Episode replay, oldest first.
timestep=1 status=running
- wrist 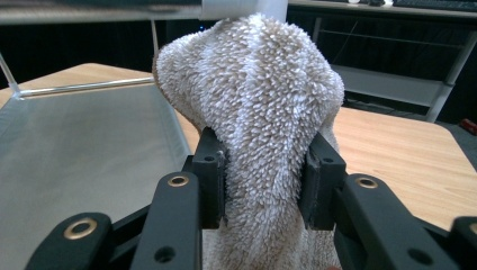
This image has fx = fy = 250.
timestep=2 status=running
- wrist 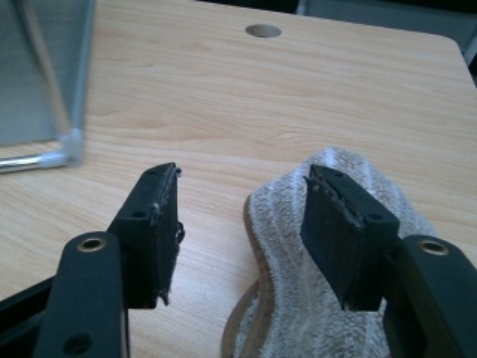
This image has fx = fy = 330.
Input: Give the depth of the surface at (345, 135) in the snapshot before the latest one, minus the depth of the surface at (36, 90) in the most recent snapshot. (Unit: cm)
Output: 6.6
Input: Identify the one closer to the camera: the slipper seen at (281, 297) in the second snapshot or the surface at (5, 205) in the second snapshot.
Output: slipper seen at (281, 297) in the second snapshot
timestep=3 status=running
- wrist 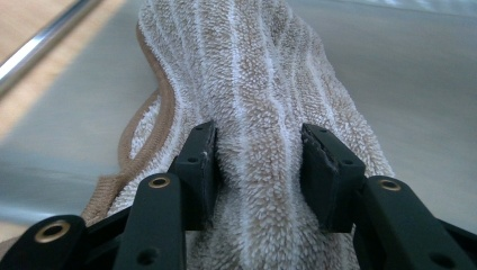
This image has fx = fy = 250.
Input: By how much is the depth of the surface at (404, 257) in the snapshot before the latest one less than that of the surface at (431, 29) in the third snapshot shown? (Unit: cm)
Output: 15.6
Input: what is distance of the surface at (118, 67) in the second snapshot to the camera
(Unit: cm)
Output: 34.9
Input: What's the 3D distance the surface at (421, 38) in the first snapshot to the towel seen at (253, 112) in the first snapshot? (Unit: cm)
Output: 177.0
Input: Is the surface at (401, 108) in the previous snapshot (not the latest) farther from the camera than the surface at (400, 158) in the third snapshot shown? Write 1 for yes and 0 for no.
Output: 1
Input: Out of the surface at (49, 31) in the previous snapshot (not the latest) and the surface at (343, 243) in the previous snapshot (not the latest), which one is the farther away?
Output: surface at (49, 31) in the previous snapshot (not the latest)
